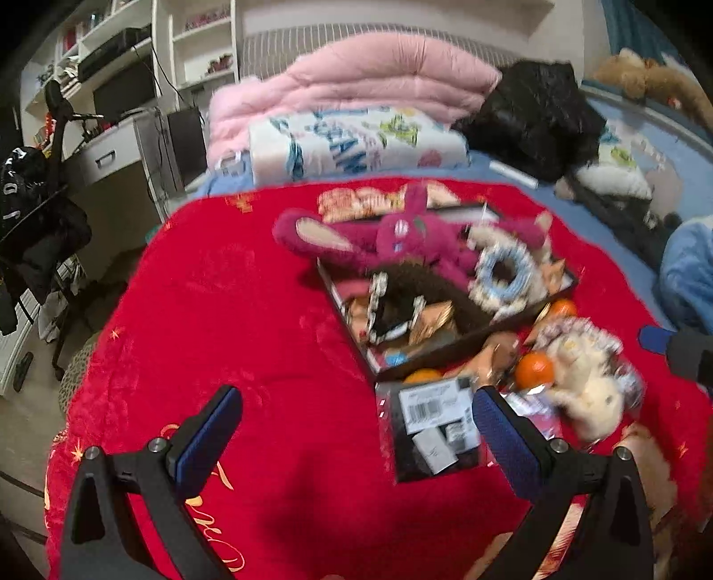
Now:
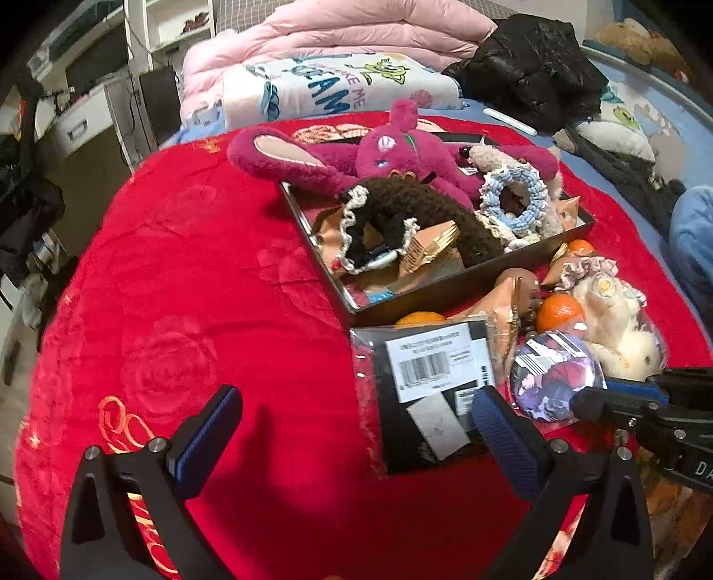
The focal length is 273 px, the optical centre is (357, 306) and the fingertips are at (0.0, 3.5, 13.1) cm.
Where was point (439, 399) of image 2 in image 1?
[435, 431]
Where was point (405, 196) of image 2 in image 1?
[414, 280]
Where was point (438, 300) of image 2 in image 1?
[437, 361]
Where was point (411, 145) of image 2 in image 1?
[420, 231]
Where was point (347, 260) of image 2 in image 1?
[371, 332]
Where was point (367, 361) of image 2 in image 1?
[385, 405]
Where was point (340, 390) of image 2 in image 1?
[366, 427]
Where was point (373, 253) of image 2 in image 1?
[390, 325]
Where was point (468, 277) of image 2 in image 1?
[460, 344]
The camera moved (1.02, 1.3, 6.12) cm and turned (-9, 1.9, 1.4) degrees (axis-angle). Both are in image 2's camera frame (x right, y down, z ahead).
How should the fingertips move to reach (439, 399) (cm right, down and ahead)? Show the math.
In image 1: (435, 431)
Lens distortion: too large to triangulate
Depth by eye ~ 12.2 cm
Right of the camera ~ 4.0 cm
Down from the camera ~ 4.5 cm
Offset = (right, down, depth) - fingertips = (4.0, 4.5, 12.2) - (0.0, 3.5, 13.1) = (4.0, 1.0, -0.9) cm
Between the fingers? maybe
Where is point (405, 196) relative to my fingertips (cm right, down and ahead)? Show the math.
In image 1: (414, 280)
Lens distortion: too large to triangulate
Depth by eye ~ 17.3 cm
Right of the camera ~ 3.3 cm
Down from the camera ~ -7.4 cm
Offset = (right, down, depth) - fingertips = (3.3, -7.4, 17.3) - (0.0, 3.5, 13.1) = (3.3, -10.9, 4.2) cm
Between the fingers? no
